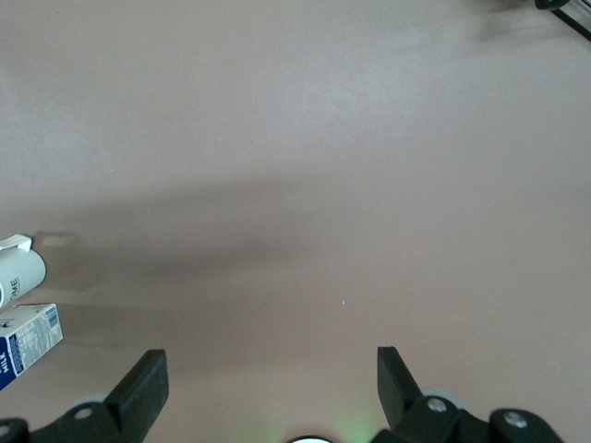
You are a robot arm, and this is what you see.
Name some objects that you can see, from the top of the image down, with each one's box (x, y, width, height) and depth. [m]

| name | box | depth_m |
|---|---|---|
| white mug | [0, 234, 46, 74] | 0.545 |
| blue and white box | [0, 304, 63, 86] | 0.547 |

